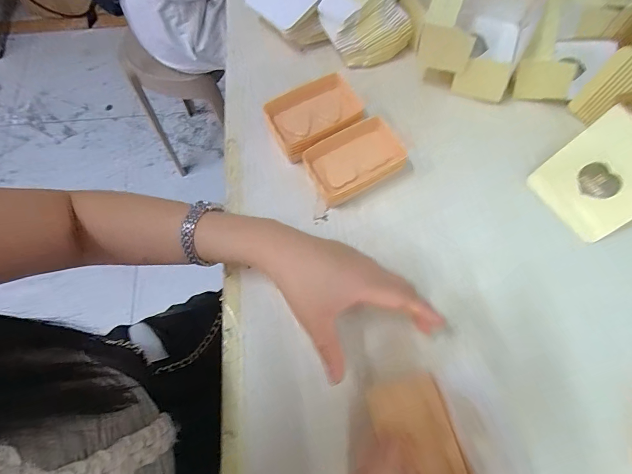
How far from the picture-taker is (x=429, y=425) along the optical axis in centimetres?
29.7

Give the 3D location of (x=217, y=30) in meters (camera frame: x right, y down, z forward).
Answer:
(-0.194, -0.407, 0.720)

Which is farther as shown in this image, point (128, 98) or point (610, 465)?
point (128, 98)

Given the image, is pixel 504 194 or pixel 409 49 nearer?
pixel 504 194

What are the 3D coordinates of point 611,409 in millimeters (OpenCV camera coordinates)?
(268, 156, 330)

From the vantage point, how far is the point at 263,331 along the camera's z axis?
366 mm

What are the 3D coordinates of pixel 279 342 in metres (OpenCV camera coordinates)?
(-0.037, 0.105, 0.362)

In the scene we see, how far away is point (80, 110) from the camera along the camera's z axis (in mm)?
1397

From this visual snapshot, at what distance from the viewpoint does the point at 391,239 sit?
387mm

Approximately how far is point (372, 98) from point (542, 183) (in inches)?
8.81

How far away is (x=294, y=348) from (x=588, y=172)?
349 millimetres

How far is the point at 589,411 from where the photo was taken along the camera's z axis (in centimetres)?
33.0

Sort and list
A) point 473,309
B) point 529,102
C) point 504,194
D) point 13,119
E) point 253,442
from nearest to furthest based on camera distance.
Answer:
point 253,442
point 473,309
point 504,194
point 529,102
point 13,119

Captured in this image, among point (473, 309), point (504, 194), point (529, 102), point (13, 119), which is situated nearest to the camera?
point (473, 309)

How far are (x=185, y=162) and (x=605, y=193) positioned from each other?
1244mm

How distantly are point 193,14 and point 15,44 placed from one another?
4.202ft

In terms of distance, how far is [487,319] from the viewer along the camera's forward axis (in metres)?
0.361

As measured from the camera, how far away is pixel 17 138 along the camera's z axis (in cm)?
133.9

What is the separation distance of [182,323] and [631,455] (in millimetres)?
514

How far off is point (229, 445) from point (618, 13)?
623mm

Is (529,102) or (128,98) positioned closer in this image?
(529,102)

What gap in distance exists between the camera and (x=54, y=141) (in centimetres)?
132.5

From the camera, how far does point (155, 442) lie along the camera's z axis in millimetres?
325
